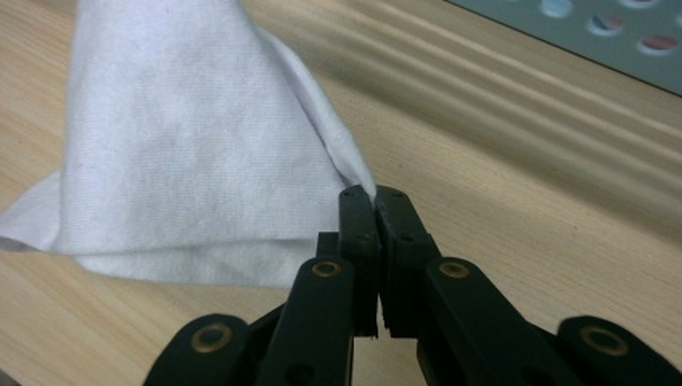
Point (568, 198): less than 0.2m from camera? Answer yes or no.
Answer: Yes.
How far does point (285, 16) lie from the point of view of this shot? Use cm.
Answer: 14.6cm.
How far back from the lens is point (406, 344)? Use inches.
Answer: 5.2in.
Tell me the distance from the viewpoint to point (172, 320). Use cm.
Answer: 14.8cm.
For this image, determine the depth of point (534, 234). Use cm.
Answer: 12.5cm.
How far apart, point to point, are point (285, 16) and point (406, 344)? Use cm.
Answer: 14.0cm.
